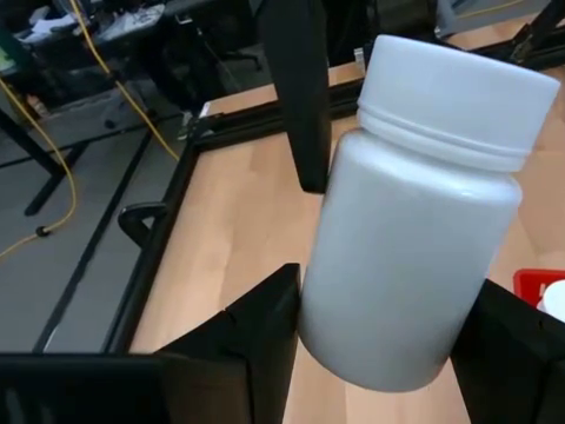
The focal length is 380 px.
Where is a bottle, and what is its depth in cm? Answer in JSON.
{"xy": [423, 196], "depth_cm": 7.0}
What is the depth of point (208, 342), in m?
0.062
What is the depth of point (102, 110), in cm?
376.3
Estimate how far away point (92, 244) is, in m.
2.243
